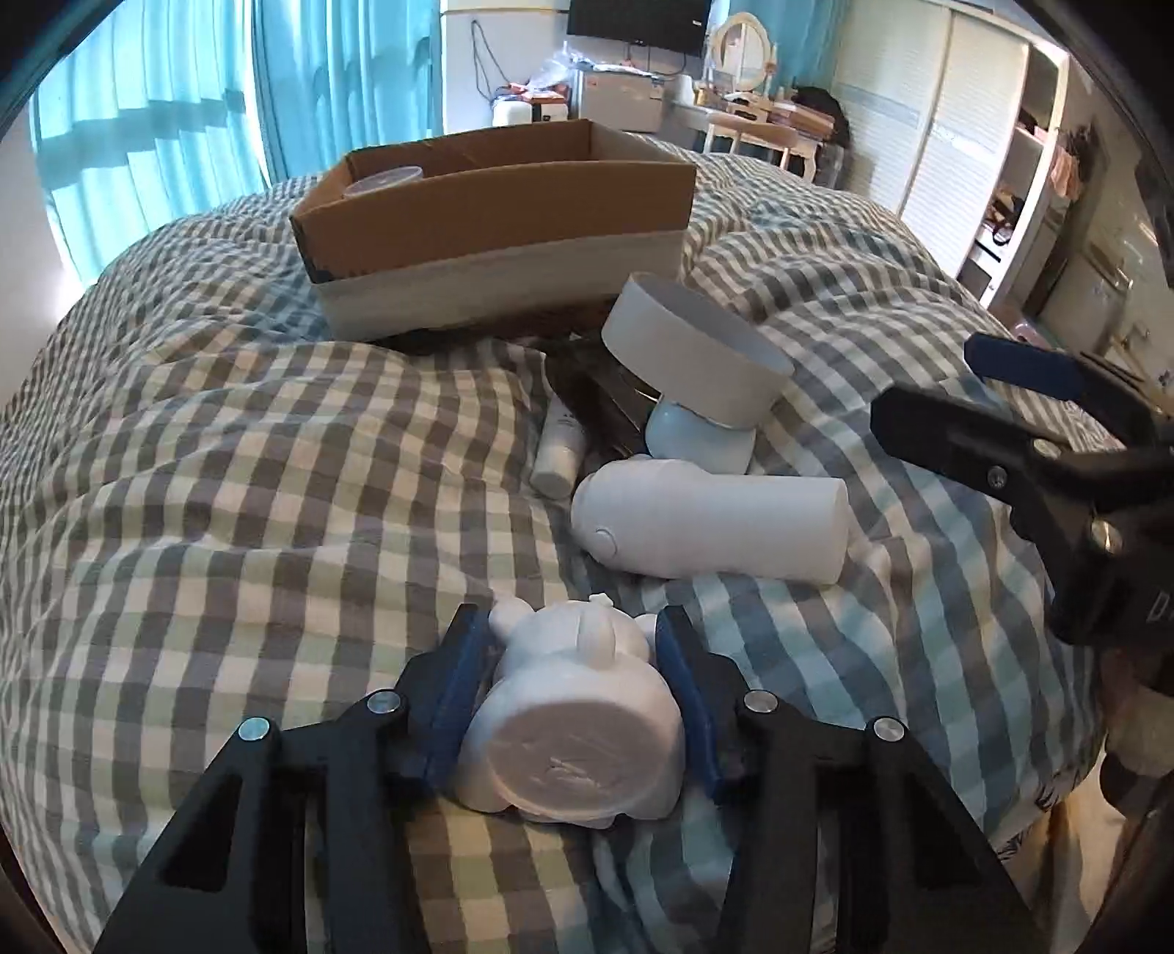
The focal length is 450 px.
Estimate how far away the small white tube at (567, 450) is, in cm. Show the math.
Physical span ≈ 2.2 cm
Opposite edges: (539, 443), (585, 455)
Apparent span = √((585 − 539)² + (455 − 443)²) = 48 px
Distance from the camera = focal length × physical span ÷ apparent span = 450 × 2.2 ÷ 48 = 20.6 cm
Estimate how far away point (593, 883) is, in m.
0.076
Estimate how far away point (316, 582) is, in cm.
10.5
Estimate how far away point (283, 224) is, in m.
0.337
